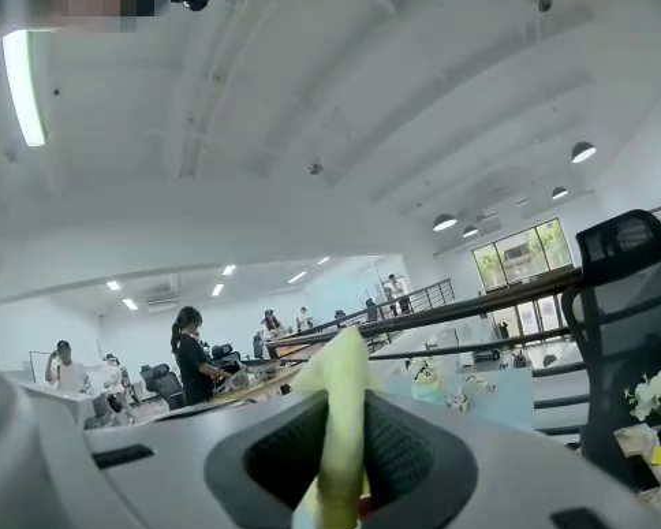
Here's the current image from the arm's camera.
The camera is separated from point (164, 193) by 222 cm.
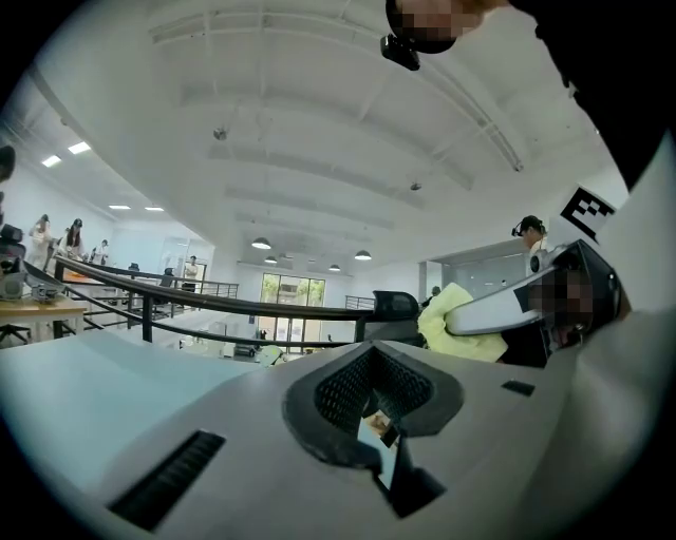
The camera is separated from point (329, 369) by 7 cm.
